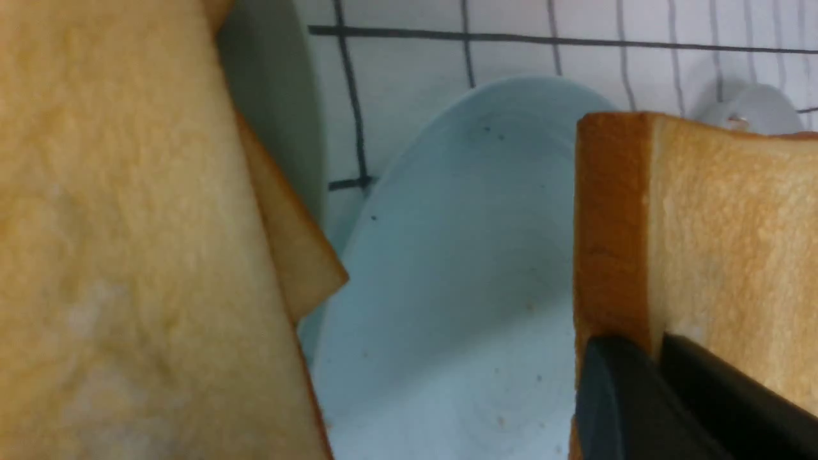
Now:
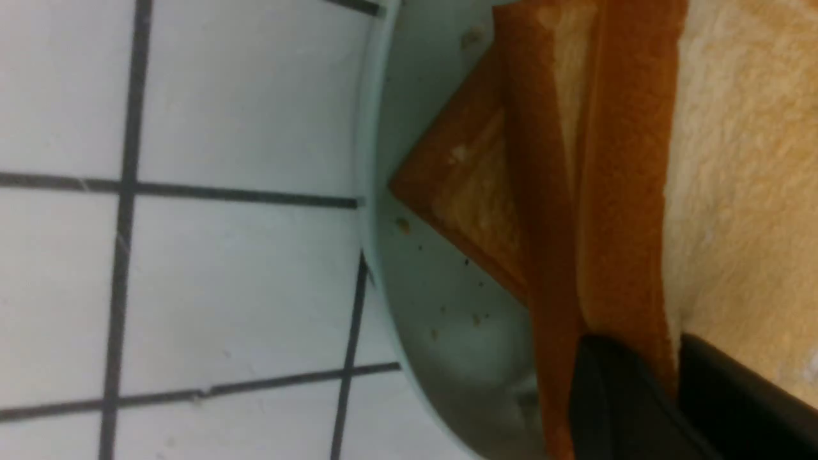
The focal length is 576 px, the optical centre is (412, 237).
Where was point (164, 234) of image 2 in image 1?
out of view
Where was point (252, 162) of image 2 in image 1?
out of view
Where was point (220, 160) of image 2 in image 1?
out of view
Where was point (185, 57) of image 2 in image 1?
out of view
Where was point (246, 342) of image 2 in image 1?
out of view
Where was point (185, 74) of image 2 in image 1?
out of view
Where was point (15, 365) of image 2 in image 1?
out of view
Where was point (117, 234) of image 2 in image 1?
out of view
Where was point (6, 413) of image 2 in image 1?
out of view
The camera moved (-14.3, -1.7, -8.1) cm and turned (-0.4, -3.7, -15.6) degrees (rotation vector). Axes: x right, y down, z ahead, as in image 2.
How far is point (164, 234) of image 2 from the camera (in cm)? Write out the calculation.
In image 1: out of view, so can't triangulate
Estimated depth ≈ 10.0 cm
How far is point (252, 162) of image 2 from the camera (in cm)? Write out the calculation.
In image 1: out of view, so can't triangulate
Estimated depth ≈ 10.6 cm
